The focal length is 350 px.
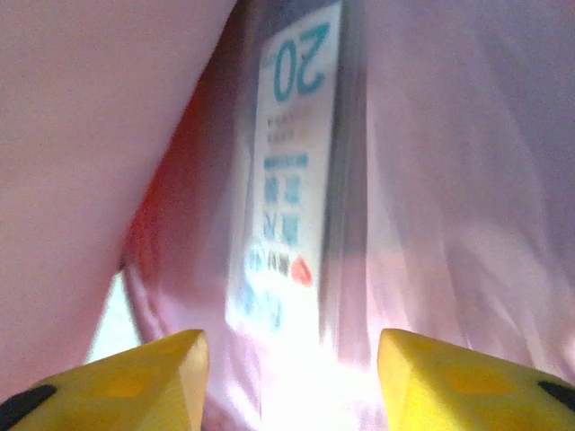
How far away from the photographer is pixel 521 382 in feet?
0.208

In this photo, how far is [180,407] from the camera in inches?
2.89

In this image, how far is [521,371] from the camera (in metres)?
0.067

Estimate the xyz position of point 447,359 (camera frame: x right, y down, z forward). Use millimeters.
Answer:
(33, 29, 73)

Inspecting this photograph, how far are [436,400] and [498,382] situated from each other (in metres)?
0.014

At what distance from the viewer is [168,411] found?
0.067m

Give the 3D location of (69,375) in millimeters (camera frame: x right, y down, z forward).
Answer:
(-43, 31, 68)

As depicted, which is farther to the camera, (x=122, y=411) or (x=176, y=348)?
(x=176, y=348)

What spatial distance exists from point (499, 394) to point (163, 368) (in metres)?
0.063

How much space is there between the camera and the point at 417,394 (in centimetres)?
6.8

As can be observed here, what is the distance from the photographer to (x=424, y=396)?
0.064 m

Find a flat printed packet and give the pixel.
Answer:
(289, 171)

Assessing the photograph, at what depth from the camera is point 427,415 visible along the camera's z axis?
0.208 ft

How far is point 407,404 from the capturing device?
0.074m
